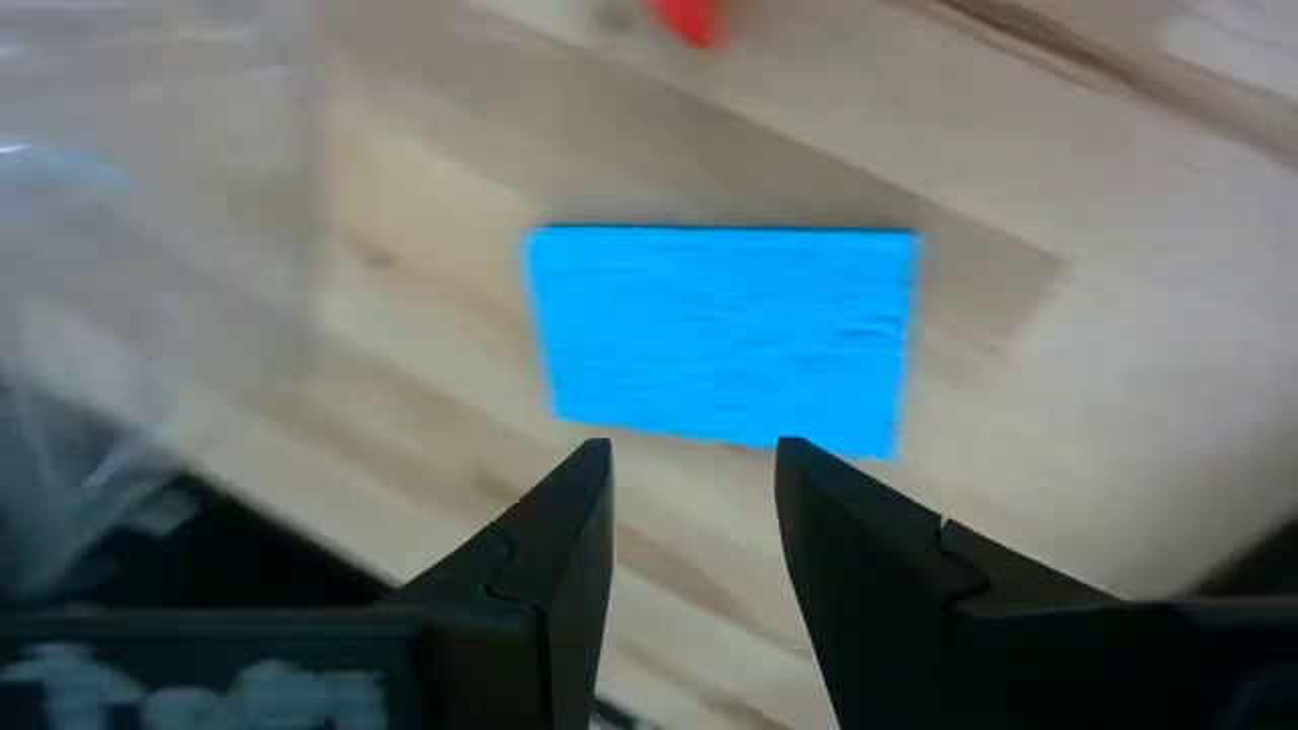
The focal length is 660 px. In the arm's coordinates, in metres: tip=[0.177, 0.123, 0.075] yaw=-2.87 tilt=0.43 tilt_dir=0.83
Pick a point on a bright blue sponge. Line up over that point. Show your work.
Bright blue sponge: pixel (723, 331)
Where the gripper would land: (795, 281)
Error right in the picture: about -0.017 m
Error up in the picture: about -0.018 m
Picture right, in the arm's axes = (cos(yaw), sin(yaw)) = (cos(-2.87), sin(-2.87)) = (-0.963, -0.268)
Picture up, in the arm's axes = (-sin(yaw), cos(yaw)) = (0.268, -0.963)
Move = error right * picture right + error up * picture up = -0.017 * (-0.963, -0.268) + (-0.018) * (0.268, -0.963) = (0.012, 0.022) m
New position = tip + move = (0.177, 0.123) + (0.012, 0.022) = (0.189, 0.145) m
Distance to move = sqrt(0.012^2 + 0.022^2) = 0.025 m
Lined up already (within 0.02 m)? 0.025 >= 0.02, so no
